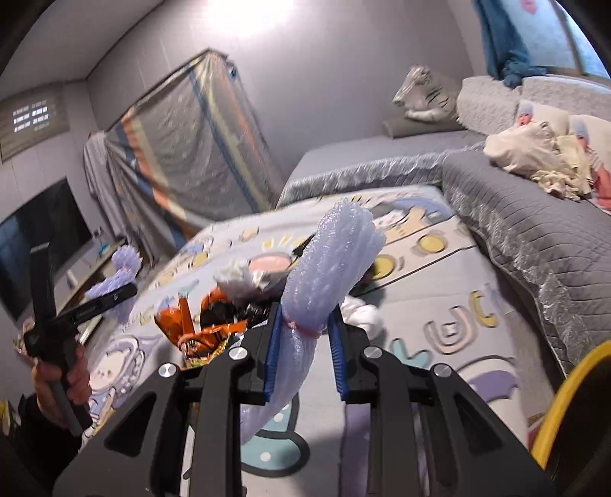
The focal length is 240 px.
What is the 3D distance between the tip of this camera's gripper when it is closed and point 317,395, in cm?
11.6

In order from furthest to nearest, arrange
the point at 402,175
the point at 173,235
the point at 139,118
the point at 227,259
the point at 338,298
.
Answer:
the point at 173,235
the point at 139,118
the point at 402,175
the point at 227,259
the point at 338,298

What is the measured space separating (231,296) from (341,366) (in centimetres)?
25.1

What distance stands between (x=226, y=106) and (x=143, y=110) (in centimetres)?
84.7

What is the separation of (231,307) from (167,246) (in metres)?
2.29

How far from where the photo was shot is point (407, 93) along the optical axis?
56.83 inches

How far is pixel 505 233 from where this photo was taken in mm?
587

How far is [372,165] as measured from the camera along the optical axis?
118.6 cm

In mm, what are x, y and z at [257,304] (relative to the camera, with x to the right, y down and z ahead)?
(-64, 74, 302)

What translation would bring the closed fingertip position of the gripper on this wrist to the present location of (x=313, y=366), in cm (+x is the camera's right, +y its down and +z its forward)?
(0.7, 8.4, 9.0)

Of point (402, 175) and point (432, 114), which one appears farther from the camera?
point (432, 114)

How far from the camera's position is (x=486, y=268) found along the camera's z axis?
264 mm

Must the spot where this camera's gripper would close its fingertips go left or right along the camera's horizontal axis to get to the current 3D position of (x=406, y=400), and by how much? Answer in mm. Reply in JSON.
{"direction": "right", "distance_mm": 28}

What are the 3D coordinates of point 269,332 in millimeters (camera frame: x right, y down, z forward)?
(-15, 35, 94)

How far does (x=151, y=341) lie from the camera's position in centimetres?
32.5

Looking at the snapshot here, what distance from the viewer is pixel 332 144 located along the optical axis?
202.1cm

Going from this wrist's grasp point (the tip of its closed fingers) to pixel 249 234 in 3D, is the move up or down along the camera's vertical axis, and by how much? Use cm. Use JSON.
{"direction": "up", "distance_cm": 7.0}

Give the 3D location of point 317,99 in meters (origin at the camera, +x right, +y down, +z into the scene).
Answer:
(0.111, -1.333, 1.801)

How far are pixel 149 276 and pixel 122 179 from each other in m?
1.08

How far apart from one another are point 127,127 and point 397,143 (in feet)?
7.72

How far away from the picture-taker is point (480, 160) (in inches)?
31.97

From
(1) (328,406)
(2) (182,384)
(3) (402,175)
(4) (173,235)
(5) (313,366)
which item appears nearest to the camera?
(2) (182,384)

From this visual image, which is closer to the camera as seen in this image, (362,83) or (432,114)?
(432,114)

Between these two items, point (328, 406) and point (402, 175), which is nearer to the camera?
point (328, 406)

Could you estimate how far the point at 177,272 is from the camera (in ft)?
1.71

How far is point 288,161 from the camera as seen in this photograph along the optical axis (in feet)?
7.06

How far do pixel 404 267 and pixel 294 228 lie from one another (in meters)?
0.27
